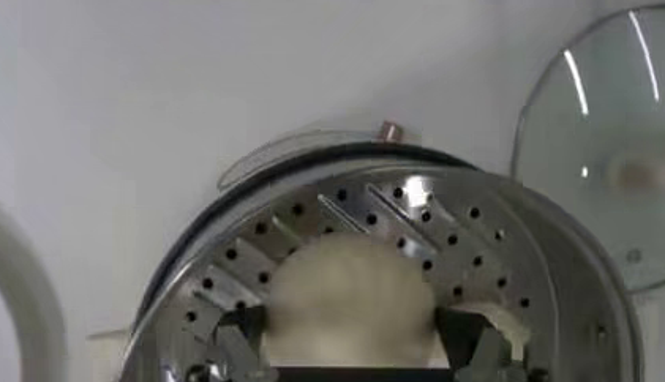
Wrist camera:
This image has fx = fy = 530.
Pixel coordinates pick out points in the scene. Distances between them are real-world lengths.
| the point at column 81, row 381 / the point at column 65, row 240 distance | 13.0 centimeters |
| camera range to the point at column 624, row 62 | 50.1 centimeters |
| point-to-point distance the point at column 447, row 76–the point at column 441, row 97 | 1.9 centimeters |
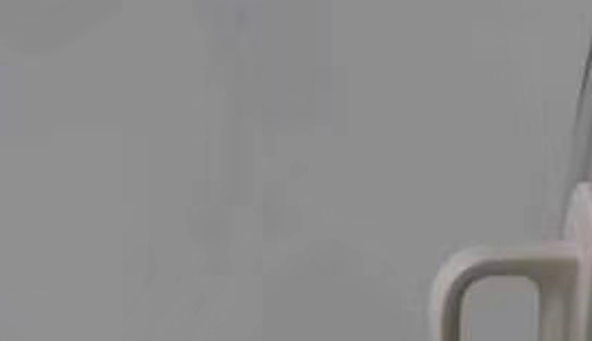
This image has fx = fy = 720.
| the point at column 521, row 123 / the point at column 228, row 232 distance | 22.0 centimeters |
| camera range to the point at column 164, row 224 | 53.2 centimeters |
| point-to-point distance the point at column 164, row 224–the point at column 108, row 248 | 4.6 centimeters |
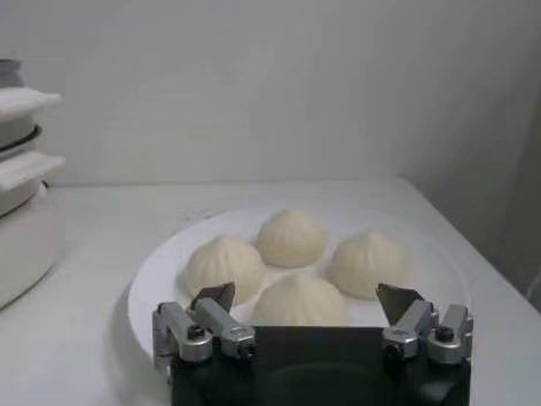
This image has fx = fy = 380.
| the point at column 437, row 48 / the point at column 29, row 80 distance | 67.3 centimeters |
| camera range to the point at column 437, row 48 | 62.1 centimeters |
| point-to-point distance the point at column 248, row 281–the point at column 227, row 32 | 42.6 centimeters |
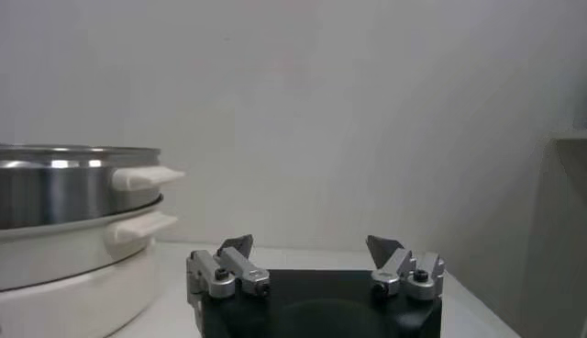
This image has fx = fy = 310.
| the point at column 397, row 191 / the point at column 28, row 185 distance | 63.5 centimeters |
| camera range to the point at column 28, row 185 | 28.1 centimeters |
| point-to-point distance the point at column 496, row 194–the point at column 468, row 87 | 25.1 centimeters |
